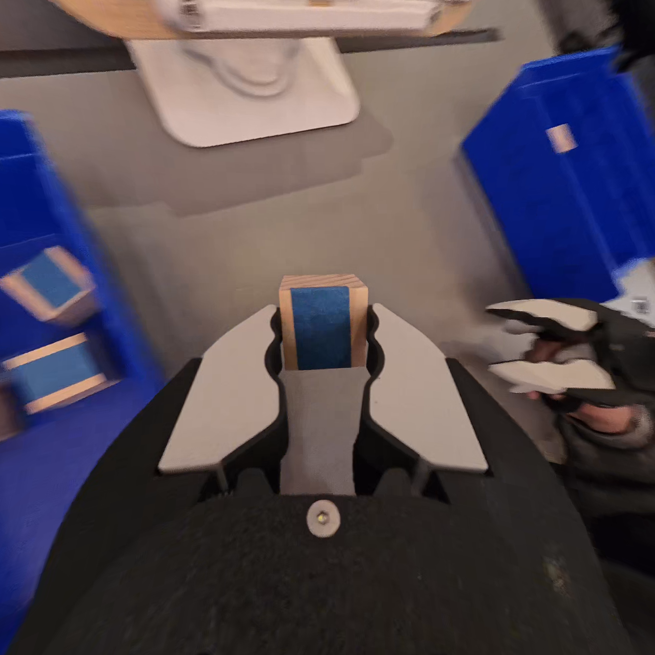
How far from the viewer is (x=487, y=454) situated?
6.3cm

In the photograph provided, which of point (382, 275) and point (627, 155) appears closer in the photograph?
point (382, 275)

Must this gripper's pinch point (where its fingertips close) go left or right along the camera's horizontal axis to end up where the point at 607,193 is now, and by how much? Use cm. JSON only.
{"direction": "right", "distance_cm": 42.0}

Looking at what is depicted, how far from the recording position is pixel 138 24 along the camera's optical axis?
160mm

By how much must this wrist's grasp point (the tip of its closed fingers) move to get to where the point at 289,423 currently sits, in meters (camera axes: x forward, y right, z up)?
(0.129, -0.036, -0.104)

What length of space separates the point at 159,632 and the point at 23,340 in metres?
0.280

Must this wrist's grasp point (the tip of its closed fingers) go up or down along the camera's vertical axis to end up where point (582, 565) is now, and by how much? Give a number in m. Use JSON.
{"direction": "down", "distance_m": 0.050}

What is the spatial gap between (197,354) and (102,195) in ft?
0.545

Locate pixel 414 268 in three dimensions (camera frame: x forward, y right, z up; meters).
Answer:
(0.346, 0.109, 0.075)

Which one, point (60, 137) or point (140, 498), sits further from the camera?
point (60, 137)

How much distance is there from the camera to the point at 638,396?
0.752 ft

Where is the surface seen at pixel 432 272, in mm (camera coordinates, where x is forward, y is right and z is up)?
(354, 136, 71)

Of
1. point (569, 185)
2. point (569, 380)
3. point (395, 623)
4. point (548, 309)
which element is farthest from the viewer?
point (569, 185)

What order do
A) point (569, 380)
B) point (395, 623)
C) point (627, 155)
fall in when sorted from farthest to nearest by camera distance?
1. point (627, 155)
2. point (569, 380)
3. point (395, 623)

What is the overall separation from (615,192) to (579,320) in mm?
304

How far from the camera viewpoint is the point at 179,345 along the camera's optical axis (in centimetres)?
25.1

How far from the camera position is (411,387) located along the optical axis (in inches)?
3.19

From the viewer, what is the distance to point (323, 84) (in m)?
0.334

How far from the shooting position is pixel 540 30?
0.501 metres

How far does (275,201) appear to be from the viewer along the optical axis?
300mm

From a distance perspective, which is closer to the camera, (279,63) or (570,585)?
(570,585)

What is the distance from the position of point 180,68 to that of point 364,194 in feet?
0.748

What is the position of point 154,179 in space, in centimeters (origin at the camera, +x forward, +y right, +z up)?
(26.4, -16.7, 14.2)

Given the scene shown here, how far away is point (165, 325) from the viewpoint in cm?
25.0

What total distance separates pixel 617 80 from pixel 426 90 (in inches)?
9.82

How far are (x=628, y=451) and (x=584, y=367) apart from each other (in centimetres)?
19.3

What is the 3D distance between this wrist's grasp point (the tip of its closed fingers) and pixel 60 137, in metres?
0.302
